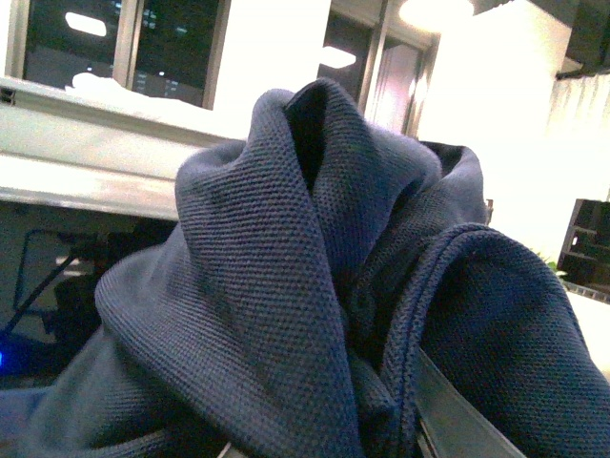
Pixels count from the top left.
Query: What distance separates the spot at column 544, row 295 from the camera?
Result: around 8.6cm
Query: Guess how far the spot at column 386, row 255 is from the lens.
Result: around 8.1cm
Query: what is distance of the spot at column 390, row 390 to the camera
Result: around 6.7cm
